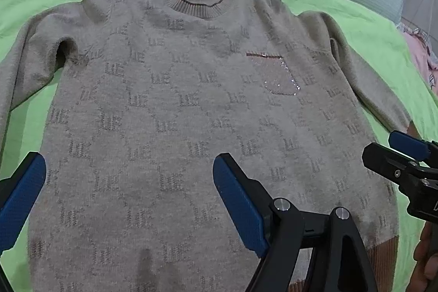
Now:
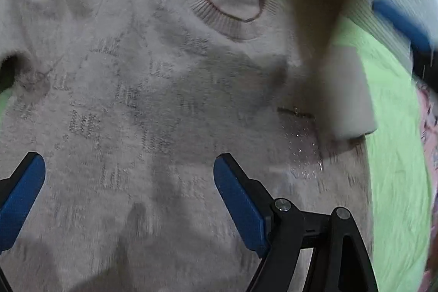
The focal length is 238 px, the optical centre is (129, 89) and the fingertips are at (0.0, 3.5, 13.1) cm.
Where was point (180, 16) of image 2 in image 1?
[162, 9]
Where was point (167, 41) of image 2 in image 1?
[157, 26]
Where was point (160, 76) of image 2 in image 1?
[155, 45]
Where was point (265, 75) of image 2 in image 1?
[231, 35]
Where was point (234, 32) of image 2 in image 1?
[203, 14]
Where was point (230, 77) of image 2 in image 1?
[203, 38]
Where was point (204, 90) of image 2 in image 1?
[186, 48]
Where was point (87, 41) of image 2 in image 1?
[107, 32]
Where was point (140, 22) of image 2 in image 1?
[137, 19]
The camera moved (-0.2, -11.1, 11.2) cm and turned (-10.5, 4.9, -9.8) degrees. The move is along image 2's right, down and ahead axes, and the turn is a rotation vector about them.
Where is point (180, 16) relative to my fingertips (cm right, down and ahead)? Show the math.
Same point in image 1: (162, 9)
Lens distortion: small
Without the rotation = (162, 9) rotated by (10.5, -4.9, 9.8) degrees = (161, -36)
Shift in y = -36 − 16 = -52 px
Pixels from centre = -36 − 89 = -125 px
Depth = (focal length × move down − pixels from centre × move ahead) ÷ shift = (238 × (-11.1) − (-125) × 11.2) ÷ (-52) = (-2641.8 − (-1400)) ÷ (-52) = -1241.8 ÷ (-52) = 23.9 cm
Right of the camera ≈ 5.3 cm
Down from the camera ≈ -7.7 cm
From the fingertips = (right, down, depth) − fingertips = (5.3, -7.7, 23.9) − (0.0, 3.5, 13.1) = (5.3, -11.2, 10.8) cm
Between the fingers? no
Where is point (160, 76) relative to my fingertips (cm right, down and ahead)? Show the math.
Same point in image 1: (155, 45)
Lens distortion: small
Without the rotation = (155, 45) rotated by (10.5, -4.9, 9.8) degrees = (147, 2)
Shift in y = 2 − 76 = -74 px
Pixels from centre = 2 − 89 = -87 px
Depth = (focal length × move down − pixels from centre × move ahead) ÷ shift = (238 × (-11.1) − (-87) × 11.2) ÷ (-74) = (-2641.8 − (-974.4)) ÷ (-74) = -1667.4 ÷ (-74) = 22.5 cm
Right of the camera = (x − centre x) × depth ÷ focal length = (160 − 129) × 22.5 ÷ 238 = 2.9 cm
Down from the camera = (y − centre y) × depth ÷ focal length = (76 − 89) × 22.5 ÷ 238 = -1.2 cm
From the fingertips = (right, down, depth) − fingertips = (2.9, -1.2, 22.5) − (0.0, 3.5, 13.1) = (2.9, -4.7, 9.4) cm
Between the fingers? no
